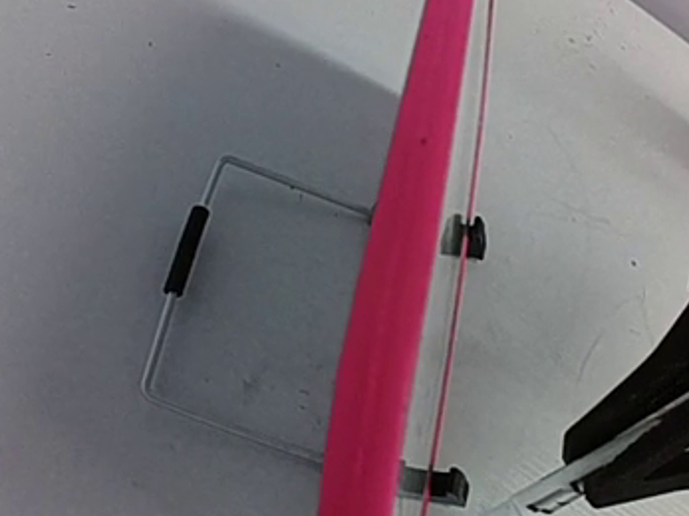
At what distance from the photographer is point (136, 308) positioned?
1.136 feet

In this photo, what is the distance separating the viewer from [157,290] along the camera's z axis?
1.163ft

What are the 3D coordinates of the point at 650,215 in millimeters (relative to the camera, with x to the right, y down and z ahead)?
(237, -33, 488)

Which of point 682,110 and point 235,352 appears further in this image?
point 682,110

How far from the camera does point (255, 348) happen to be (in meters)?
0.35

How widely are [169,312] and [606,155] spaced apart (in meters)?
0.36

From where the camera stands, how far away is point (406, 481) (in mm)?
331

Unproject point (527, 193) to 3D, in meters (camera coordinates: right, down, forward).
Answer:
(0.128, -0.045, 0.462)

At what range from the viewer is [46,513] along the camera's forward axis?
0.28 meters

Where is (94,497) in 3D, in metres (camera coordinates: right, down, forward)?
(-0.119, 0.112, 0.291)

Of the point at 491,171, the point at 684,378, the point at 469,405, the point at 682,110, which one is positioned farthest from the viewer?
the point at 682,110

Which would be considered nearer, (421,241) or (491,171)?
(421,241)

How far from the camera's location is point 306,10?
1.650 ft

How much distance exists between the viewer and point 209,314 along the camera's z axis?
0.36 metres

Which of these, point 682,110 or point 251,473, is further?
point 682,110

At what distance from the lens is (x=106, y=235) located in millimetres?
363

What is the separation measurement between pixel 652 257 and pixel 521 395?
17.2 cm

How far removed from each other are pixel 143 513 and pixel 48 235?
0.529 ft

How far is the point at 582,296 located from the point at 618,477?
28.3cm

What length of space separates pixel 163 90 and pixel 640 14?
0.52 metres

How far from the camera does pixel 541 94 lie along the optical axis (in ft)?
1.72

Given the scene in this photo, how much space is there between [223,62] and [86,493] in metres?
0.30

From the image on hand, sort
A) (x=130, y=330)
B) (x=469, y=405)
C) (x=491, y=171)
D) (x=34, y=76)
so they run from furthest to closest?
(x=491, y=171)
(x=34, y=76)
(x=469, y=405)
(x=130, y=330)
